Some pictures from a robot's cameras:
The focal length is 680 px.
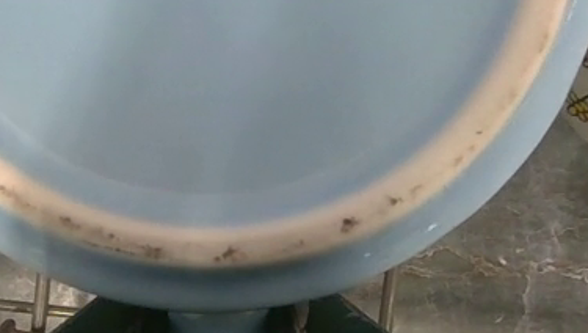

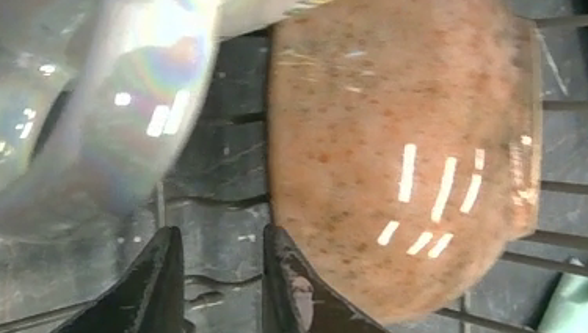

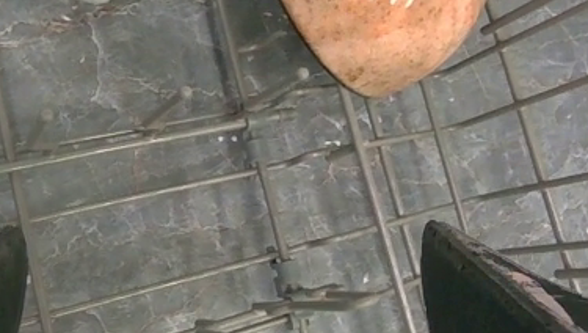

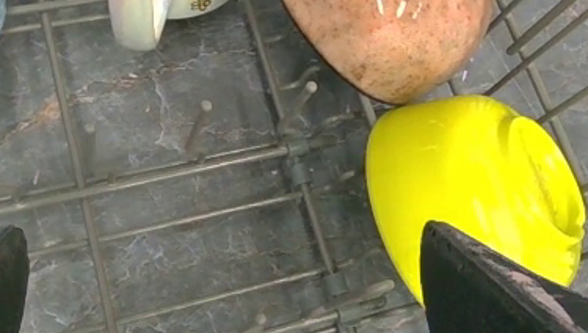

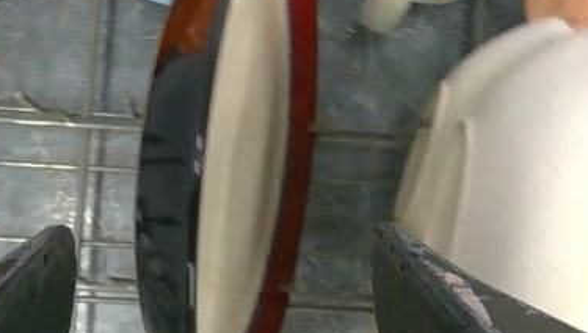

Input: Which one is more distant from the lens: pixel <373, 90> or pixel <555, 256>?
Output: Pixel <373, 90>.
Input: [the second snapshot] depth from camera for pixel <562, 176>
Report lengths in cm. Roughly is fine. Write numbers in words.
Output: Fifty-two centimetres.
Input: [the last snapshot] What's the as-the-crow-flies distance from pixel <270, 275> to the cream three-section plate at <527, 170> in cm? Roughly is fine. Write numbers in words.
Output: Seventeen centimetres.
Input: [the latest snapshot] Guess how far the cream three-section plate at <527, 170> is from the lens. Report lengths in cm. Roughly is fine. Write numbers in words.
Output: Nineteen centimetres.
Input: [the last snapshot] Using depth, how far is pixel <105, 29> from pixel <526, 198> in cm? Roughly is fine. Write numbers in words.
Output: Twenty-eight centimetres.
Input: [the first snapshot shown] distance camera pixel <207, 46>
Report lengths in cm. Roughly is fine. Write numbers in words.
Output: Eight centimetres.
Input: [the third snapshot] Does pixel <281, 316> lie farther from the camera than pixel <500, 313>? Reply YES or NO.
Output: YES.
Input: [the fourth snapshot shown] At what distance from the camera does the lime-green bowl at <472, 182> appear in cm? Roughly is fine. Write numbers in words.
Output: Twenty-seven centimetres.
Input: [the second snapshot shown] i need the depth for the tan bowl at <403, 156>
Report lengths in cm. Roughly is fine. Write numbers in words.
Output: Seventeen centimetres.
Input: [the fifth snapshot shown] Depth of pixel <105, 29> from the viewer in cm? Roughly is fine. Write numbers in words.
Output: Thirty-nine centimetres.
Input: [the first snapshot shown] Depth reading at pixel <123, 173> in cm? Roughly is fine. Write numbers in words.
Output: Eight centimetres.
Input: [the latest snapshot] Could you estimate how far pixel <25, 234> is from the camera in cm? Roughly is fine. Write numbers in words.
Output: Thirty-seven centimetres.
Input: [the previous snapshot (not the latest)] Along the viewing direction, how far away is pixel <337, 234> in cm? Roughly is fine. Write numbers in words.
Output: Thirty-eight centimetres.
